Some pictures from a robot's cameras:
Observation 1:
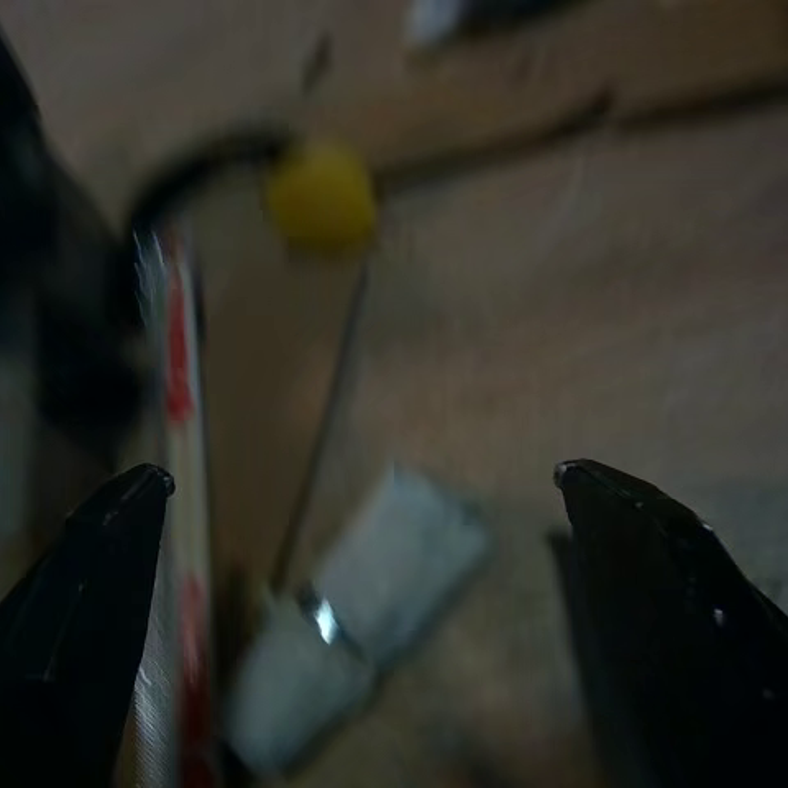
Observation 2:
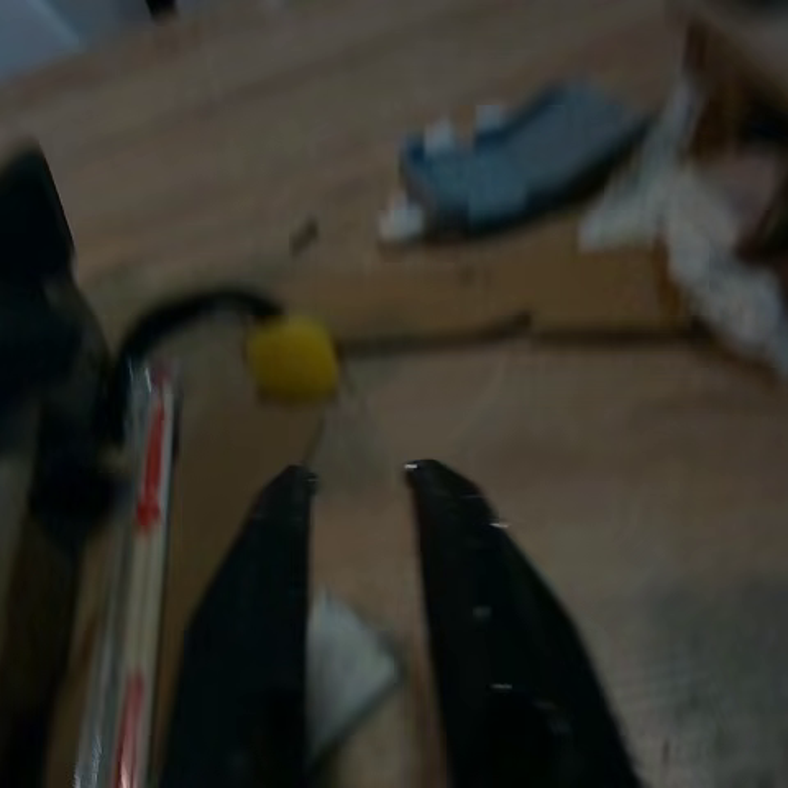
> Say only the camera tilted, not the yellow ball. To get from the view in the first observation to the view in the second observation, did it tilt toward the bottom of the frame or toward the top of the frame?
Toward the top of the frame
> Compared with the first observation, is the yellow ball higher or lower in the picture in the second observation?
Lower
